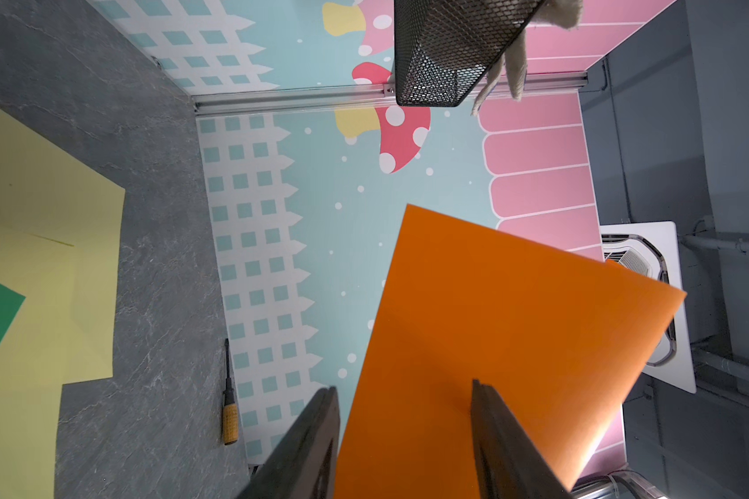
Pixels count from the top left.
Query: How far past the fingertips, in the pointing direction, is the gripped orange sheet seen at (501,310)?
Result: About 0.7 in along the axis.
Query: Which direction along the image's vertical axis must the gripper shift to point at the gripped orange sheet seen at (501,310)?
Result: Up, in its own frame.
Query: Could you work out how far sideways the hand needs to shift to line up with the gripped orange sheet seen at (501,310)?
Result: It comes to 1.4 in to the right.
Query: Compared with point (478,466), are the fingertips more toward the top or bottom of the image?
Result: The fingertips are nearer the top of the image than point (478,466).
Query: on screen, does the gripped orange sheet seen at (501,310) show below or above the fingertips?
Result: In the 2D image, the gripped orange sheet seen at (501,310) is above the fingertips.
